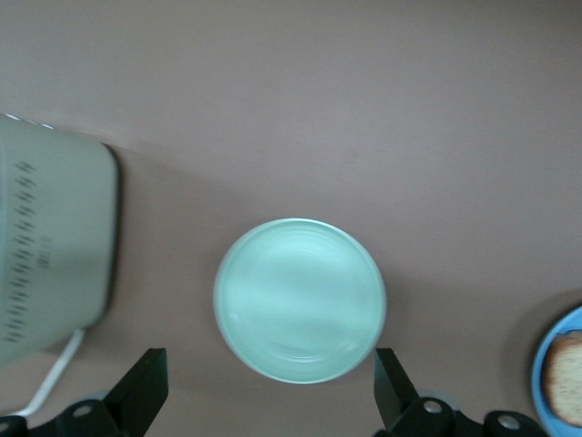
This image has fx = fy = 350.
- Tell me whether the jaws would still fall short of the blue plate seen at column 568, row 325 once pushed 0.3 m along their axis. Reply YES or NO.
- NO
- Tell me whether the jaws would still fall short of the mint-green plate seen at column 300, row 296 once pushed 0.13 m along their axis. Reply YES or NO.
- YES
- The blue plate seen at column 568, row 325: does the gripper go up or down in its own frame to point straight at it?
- In the gripper frame, pointing straight at the blue plate seen at column 568, row 325 requires the gripper to move down.
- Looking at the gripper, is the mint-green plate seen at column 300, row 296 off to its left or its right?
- Confirmed: right.
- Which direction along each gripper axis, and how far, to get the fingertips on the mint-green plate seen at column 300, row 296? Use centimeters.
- Go 1.8 cm right, 5.2 cm down and 26.6 cm forward.
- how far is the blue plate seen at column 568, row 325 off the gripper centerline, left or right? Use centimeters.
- I'd say 31.4 cm right.
